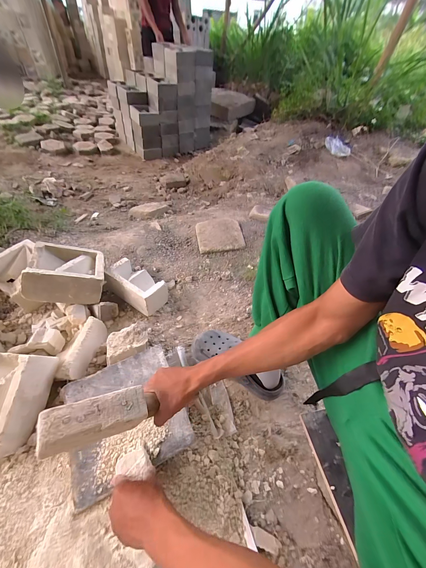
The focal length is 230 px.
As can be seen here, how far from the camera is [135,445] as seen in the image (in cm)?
47.0

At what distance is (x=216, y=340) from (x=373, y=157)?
2.073m

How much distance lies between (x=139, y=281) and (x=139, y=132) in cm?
182.0

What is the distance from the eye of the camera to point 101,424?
0.316 metres

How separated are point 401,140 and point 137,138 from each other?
224.6 centimetres

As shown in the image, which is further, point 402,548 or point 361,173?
point 361,173

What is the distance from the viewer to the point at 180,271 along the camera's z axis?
904 mm

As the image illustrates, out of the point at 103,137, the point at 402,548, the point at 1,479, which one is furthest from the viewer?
the point at 103,137

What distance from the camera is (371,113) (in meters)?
1.949

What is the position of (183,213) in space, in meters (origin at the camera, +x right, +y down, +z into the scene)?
(-0.203, -0.488, 1.565)

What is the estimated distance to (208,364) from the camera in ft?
1.311

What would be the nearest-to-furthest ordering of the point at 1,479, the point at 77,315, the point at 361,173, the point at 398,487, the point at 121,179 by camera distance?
the point at 398,487 → the point at 1,479 → the point at 77,315 → the point at 361,173 → the point at 121,179

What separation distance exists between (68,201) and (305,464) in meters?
1.894

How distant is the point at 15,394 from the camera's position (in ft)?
1.560

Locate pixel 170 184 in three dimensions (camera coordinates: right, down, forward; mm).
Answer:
(-341, -793, 1809)

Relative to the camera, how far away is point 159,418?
0.389 meters

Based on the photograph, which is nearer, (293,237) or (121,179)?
(293,237)

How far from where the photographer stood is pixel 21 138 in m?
1.793

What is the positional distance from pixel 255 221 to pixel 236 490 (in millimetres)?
967

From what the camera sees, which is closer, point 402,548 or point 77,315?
point 402,548

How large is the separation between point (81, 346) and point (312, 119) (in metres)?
2.561

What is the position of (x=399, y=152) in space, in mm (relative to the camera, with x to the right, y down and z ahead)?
(1433, -1006, 1744)

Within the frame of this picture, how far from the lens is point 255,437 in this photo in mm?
553
